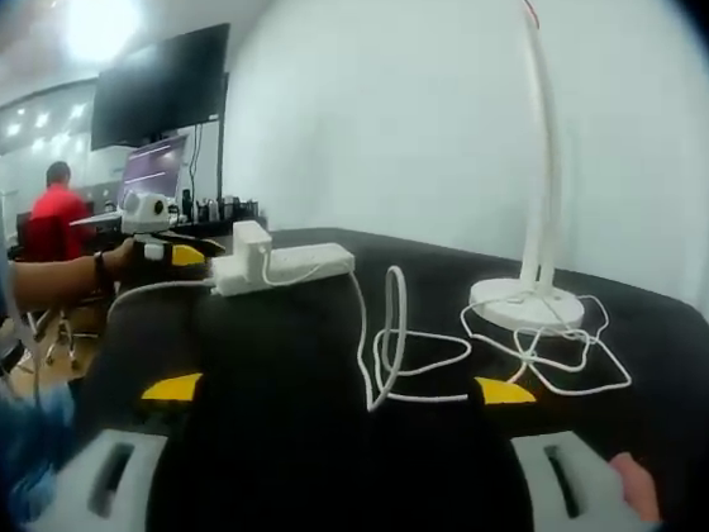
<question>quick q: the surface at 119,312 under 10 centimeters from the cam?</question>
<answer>no</answer>
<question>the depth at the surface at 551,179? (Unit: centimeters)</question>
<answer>22.5 centimeters</answer>
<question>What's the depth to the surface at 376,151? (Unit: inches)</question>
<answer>31.4 inches</answer>
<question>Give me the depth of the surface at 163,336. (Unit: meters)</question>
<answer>0.187 meters</answer>
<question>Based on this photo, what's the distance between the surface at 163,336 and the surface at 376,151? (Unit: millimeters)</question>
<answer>783 millimeters</answer>
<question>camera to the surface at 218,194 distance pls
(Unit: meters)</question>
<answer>2.437 meters</answer>
